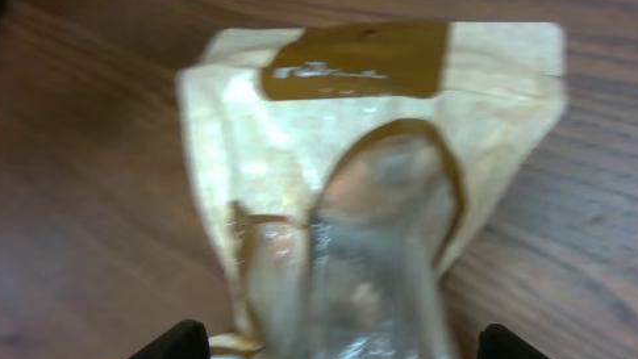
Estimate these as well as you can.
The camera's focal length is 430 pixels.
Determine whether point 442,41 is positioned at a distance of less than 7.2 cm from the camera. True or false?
false
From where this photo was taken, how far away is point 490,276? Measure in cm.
In this image, the depth of point 490,276 is roughly 16.3 cm.
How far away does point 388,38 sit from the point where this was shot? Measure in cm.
Point 388,38 appears at a camera distance of 18.2 cm.
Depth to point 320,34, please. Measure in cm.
Point 320,34 has a depth from the camera of 19.7 cm.
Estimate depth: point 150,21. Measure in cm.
The camera sees point 150,21 at a depth of 24.1 cm.
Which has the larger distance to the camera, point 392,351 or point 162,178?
Of point 392,351 and point 162,178, the one with the larger depth is point 162,178.
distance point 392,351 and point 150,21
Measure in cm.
Taking depth into account, point 392,351 and point 150,21 are 21.1 cm apart.
